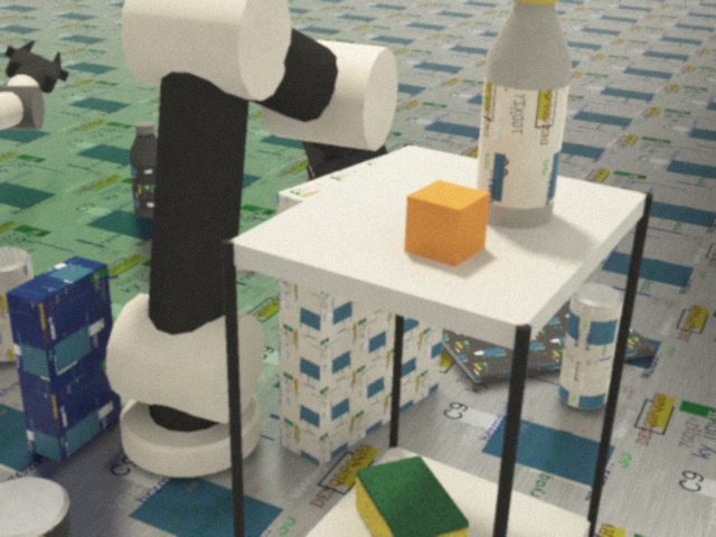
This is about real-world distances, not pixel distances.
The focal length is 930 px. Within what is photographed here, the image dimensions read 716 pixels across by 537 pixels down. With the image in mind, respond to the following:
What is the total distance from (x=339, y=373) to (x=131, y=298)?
0.446m

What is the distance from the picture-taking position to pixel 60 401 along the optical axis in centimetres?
89.9

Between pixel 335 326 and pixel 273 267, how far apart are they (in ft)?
0.935

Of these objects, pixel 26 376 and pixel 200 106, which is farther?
pixel 26 376

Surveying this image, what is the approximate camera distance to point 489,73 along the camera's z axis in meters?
0.610

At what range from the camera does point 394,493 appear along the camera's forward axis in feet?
2.631

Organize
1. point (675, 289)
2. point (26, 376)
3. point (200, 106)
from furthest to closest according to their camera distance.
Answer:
point (675, 289) > point (26, 376) > point (200, 106)

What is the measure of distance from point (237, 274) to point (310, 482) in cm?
47.2

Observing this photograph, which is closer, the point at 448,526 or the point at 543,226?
the point at 543,226

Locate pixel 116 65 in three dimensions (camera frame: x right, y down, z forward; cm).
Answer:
(-62.2, -52.4, 240.1)

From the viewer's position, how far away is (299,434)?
92.8 cm

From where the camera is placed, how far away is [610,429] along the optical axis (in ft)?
2.594

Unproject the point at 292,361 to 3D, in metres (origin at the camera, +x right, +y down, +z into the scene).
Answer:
(-0.063, 0.090, 0.898)

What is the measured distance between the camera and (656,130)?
6.561 feet

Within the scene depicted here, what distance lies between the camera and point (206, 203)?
847 millimetres

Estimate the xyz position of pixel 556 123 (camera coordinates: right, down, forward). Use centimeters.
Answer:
(13.0, -9.5, 61.1)

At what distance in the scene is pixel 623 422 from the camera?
1.007 metres

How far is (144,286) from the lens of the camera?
1269mm

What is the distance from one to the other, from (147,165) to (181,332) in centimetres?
63.8

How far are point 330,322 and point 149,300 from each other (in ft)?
0.580

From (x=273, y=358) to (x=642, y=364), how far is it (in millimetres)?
443

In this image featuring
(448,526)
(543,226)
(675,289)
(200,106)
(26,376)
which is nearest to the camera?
(543,226)

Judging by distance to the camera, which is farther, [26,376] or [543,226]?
[26,376]
